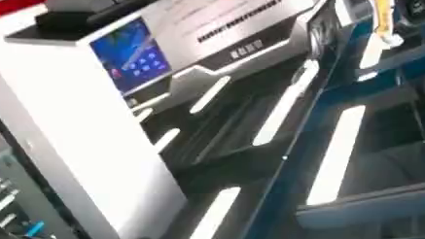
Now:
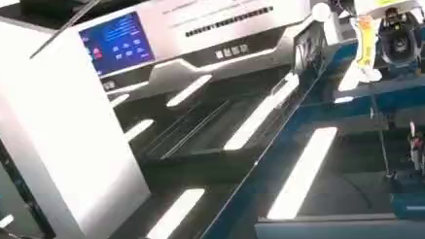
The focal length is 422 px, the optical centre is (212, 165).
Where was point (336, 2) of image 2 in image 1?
out of view
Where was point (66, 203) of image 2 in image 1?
[107, 220]
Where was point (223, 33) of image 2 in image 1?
[235, 33]
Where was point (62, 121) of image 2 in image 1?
[92, 141]
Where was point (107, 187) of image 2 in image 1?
[144, 199]
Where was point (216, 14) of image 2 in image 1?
[225, 15]
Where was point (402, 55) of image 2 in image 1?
[421, 16]
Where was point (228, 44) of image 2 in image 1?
[241, 42]
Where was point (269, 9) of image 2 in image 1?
[278, 0]
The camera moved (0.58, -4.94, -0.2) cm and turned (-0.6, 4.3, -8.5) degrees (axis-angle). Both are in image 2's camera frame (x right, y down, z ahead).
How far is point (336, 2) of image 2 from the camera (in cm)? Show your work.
Same point in image 1: out of view, so can't triangulate
Estimated depth ≈ 199.1 cm
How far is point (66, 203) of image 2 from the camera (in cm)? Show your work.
Same point in image 1: (107, 220)
Lens distortion: small
Corrected for the turn = (107, 220) rotated by (0.6, -4.3, 8.5) degrees = (66, 198)
Shift in y = 198 - 203 = -5 px, too small to triangulate
Estimated depth ≈ 387.6 cm
